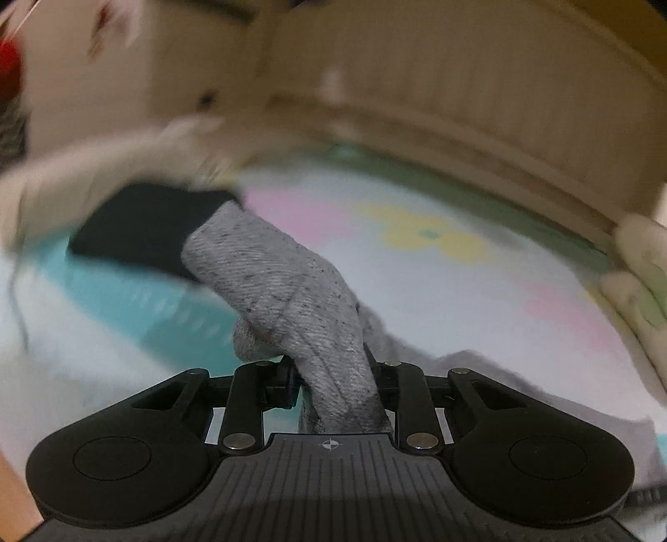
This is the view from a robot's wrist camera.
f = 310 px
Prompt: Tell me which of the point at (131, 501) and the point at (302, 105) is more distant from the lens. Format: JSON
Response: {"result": "point at (302, 105)"}

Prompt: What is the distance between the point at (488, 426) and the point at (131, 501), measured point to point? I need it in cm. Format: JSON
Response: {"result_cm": 8.0}

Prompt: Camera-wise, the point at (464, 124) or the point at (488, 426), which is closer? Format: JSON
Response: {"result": "point at (488, 426)"}

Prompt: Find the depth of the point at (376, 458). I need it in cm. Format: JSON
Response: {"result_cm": 5.8}

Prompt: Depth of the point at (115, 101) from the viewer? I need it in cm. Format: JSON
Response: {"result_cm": 55.5}

